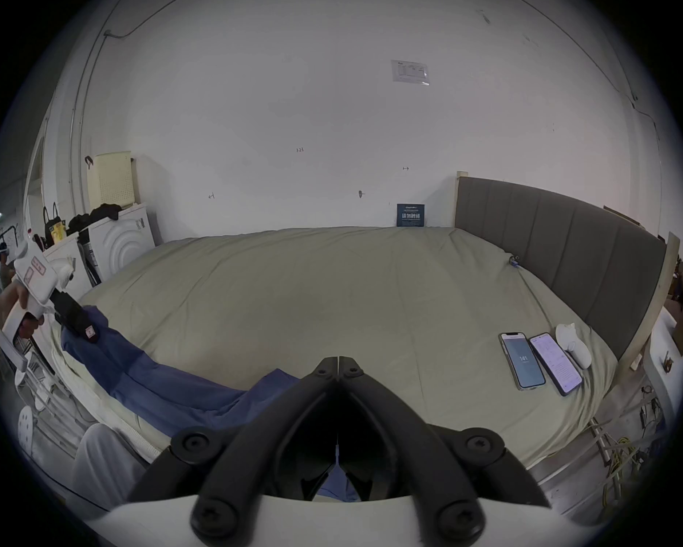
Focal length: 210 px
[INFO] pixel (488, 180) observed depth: 74.4 centimeters
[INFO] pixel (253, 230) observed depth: 128.6 centimeters
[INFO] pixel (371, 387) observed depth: 7.9 centimeters
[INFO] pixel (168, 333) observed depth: 38.8 centimeters
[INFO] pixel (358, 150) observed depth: 105.8 centimeters
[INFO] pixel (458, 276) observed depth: 57.6 centimeters
